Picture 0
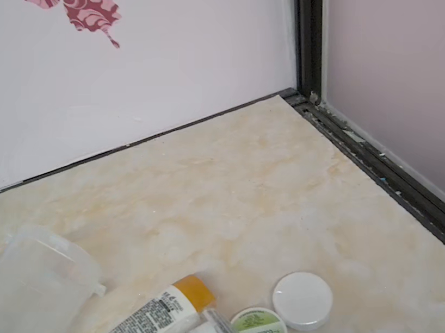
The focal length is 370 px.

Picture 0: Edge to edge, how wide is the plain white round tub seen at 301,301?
4.8 cm.
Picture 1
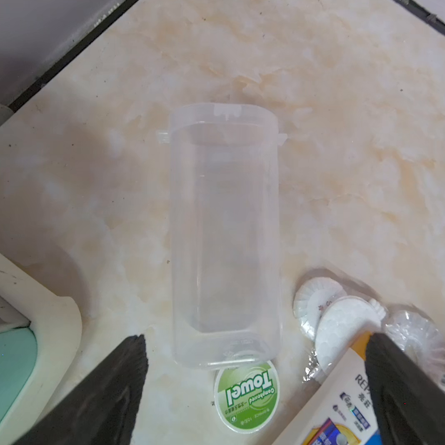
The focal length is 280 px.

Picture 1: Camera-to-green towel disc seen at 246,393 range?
19.3 cm.
